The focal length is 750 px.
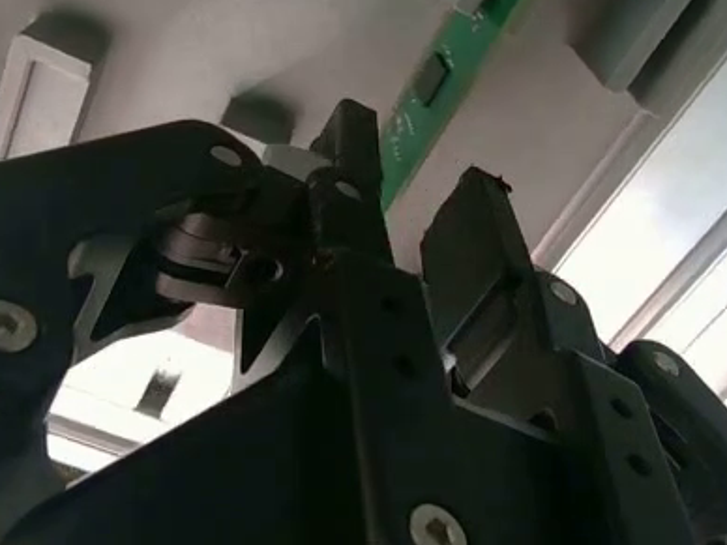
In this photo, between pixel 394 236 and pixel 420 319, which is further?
pixel 394 236

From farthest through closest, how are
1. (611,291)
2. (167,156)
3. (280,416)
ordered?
1. (611,291)
2. (167,156)
3. (280,416)

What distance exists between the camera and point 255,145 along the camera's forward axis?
17.5 cm

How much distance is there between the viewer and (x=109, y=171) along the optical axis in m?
0.098

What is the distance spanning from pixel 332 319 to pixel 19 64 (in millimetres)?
113

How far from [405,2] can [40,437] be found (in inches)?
4.88

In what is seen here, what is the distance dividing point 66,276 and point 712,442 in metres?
0.091

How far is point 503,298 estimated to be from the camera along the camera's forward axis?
0.127 meters

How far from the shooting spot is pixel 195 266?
11.1 cm

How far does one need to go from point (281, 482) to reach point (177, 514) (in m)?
0.011

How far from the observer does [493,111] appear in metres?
0.178

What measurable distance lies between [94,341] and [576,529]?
6.2 centimetres

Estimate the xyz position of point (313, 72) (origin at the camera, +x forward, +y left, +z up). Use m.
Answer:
(0.172, 0.012, 0.047)

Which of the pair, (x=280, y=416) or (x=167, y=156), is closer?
(x=280, y=416)

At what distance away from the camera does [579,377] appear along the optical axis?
98 mm

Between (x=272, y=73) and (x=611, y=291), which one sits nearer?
(x=272, y=73)

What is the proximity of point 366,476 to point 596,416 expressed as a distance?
36 mm

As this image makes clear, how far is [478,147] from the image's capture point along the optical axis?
0.602ft

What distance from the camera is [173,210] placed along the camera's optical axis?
10.0 centimetres

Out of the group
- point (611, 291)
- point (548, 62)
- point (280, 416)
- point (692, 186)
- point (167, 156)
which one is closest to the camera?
point (280, 416)

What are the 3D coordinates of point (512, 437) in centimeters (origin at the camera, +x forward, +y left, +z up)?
(9.2, -1.8, -2.0)

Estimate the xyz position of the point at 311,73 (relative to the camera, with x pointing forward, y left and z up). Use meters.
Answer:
(0.172, 0.012, 0.047)

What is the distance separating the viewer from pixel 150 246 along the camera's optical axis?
0.104 m
